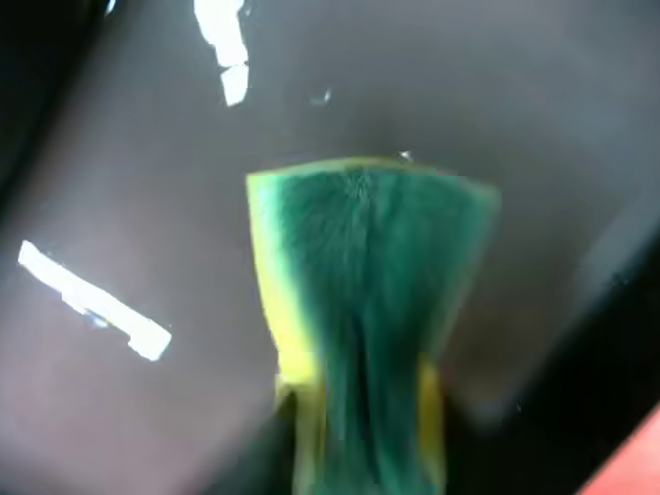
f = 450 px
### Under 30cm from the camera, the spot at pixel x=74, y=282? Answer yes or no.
yes

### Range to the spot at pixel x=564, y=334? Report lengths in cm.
14.6cm

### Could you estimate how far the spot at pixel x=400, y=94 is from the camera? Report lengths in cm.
13.0cm

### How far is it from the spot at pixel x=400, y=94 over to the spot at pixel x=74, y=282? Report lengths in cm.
11.7cm

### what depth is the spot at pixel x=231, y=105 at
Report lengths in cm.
13.3cm

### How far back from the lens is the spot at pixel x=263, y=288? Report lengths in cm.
14.6cm

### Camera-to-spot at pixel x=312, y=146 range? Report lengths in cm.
13.4cm

